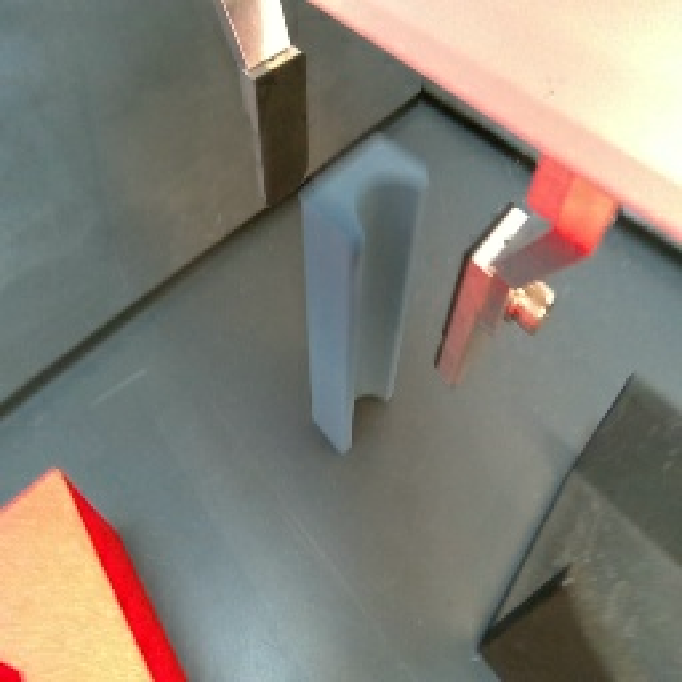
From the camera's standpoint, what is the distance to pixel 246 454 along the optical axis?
20.0 centimetres

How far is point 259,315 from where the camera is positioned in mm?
239

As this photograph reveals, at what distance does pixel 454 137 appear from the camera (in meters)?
0.32

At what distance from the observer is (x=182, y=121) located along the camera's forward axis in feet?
0.79

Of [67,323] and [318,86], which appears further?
[318,86]

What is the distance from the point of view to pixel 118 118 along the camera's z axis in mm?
224

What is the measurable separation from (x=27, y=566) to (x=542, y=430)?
0.21 m

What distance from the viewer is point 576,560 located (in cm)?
17.1

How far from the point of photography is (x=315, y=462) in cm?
19.8

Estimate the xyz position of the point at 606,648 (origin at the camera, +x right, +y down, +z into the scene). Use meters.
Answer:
(0.068, 0.057, 0.103)

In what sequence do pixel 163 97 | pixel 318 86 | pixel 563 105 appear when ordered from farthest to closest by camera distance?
1. pixel 318 86
2. pixel 163 97
3. pixel 563 105

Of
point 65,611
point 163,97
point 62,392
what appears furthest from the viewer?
point 163,97

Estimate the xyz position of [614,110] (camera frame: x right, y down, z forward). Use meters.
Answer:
(0.041, -0.025, 0.060)

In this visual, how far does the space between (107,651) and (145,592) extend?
2.11 inches

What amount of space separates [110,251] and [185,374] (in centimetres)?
6.5

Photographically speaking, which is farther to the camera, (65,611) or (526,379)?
(526,379)

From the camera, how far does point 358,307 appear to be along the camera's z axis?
5.57 inches

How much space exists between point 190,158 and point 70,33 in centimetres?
7.1

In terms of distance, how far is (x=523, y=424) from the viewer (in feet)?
0.68

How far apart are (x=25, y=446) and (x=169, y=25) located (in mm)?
186

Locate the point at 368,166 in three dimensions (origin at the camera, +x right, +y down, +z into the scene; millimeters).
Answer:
(12, -44, 139)

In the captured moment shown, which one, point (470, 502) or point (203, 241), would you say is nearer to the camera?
point (470, 502)

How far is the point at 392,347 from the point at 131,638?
5.00 inches
